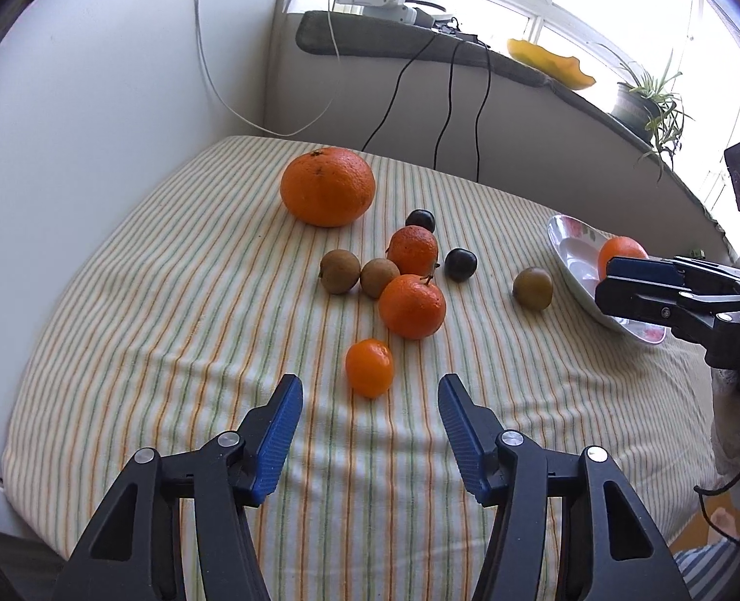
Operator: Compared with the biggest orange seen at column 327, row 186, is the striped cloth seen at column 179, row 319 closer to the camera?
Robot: Yes.
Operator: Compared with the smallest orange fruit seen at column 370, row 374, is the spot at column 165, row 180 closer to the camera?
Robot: No.
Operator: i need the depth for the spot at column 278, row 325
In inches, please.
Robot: 6.2 in from the camera.
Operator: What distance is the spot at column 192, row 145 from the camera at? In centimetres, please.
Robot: 27.0 cm, roughly.
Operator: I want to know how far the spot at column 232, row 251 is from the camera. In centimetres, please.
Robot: It's about 19.3 cm away.
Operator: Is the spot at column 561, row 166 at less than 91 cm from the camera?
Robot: Yes.
